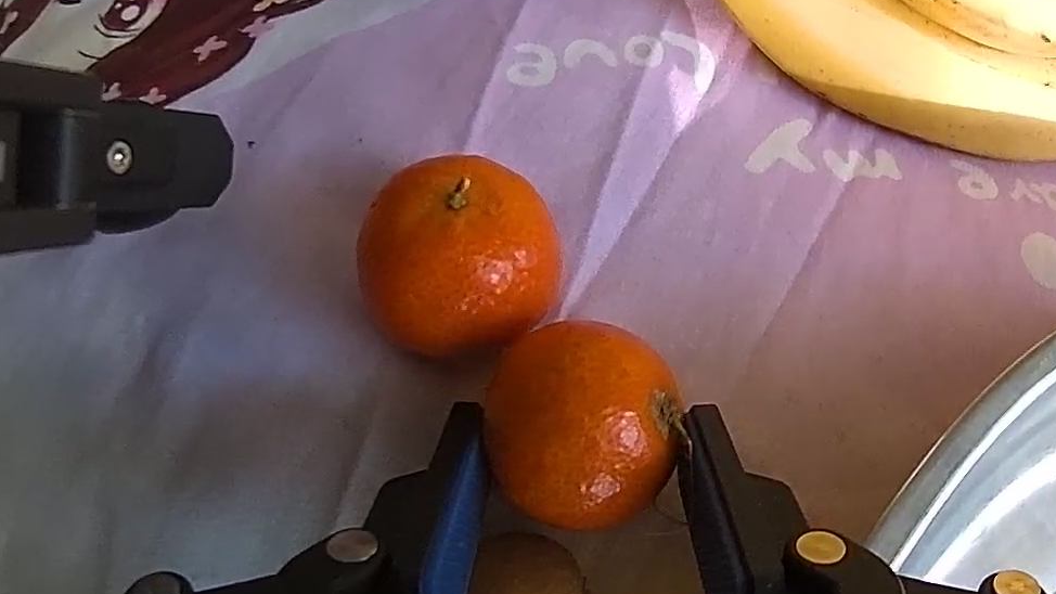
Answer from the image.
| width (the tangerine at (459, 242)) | 0.038 m |
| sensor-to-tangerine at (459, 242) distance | 0.116 m |
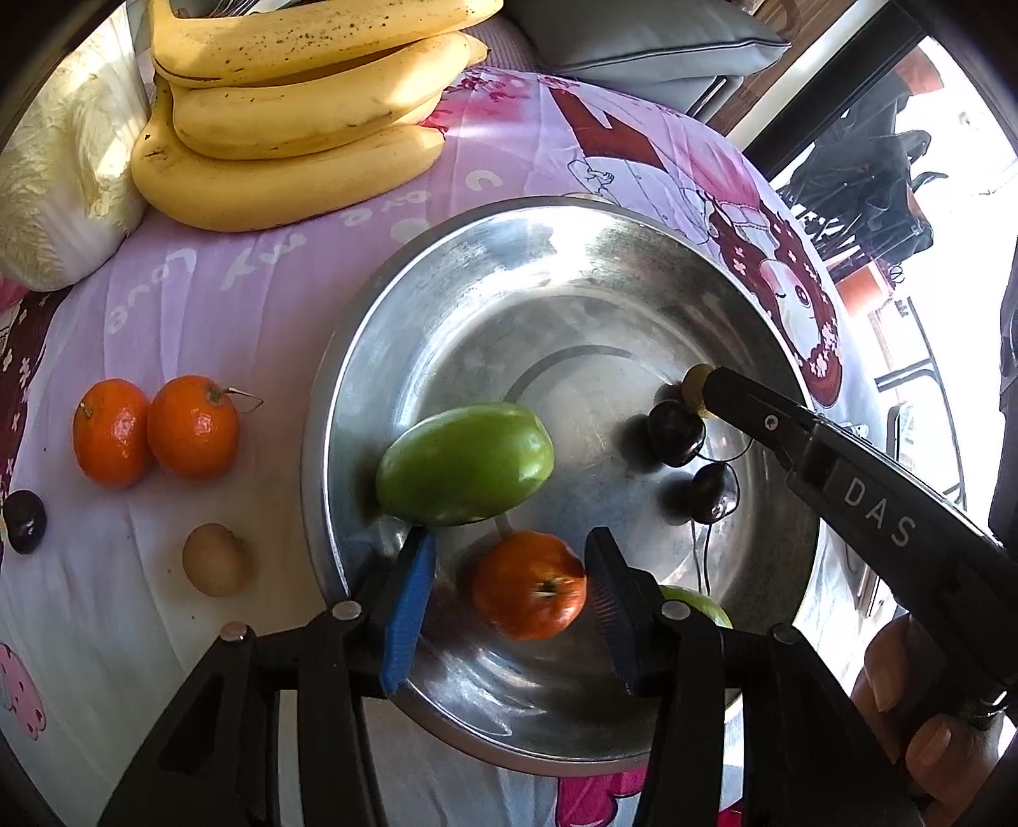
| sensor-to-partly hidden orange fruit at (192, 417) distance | 0.094 m |
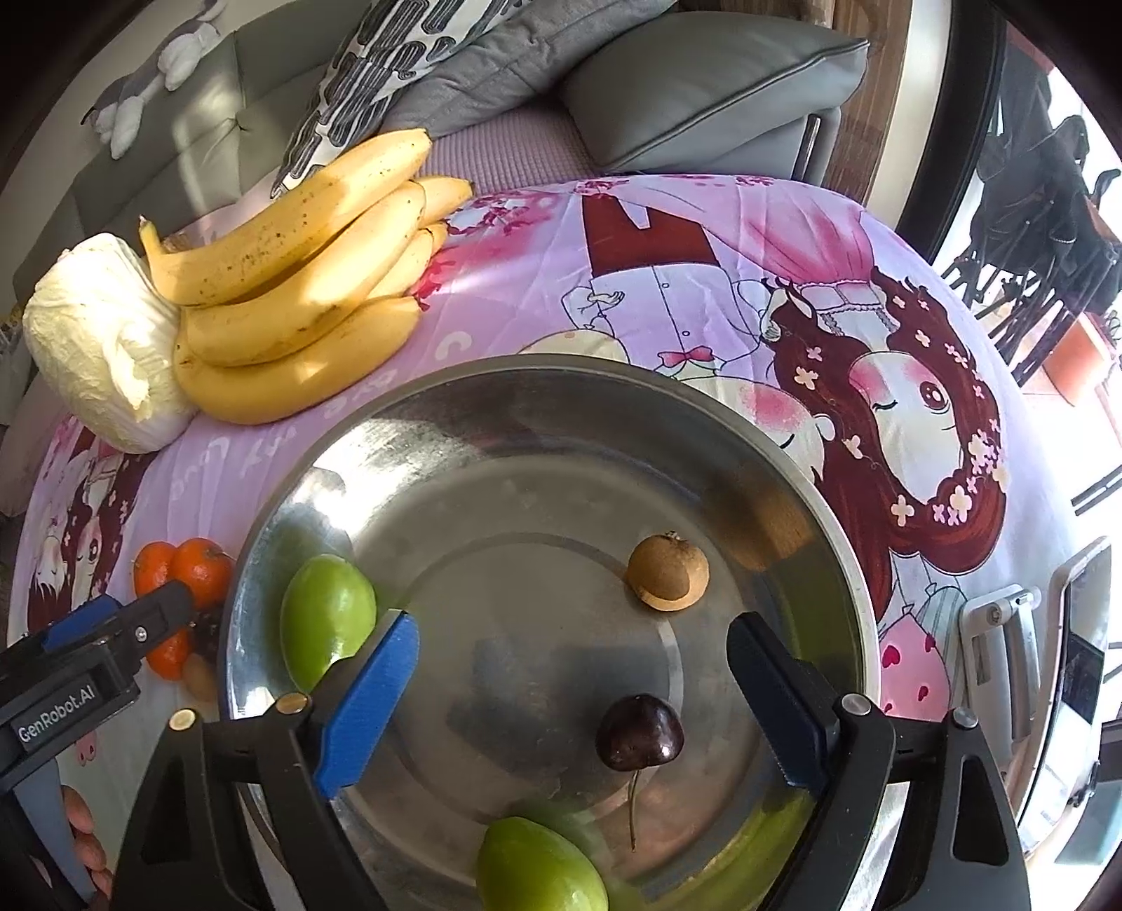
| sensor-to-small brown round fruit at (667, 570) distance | 0.133 m |
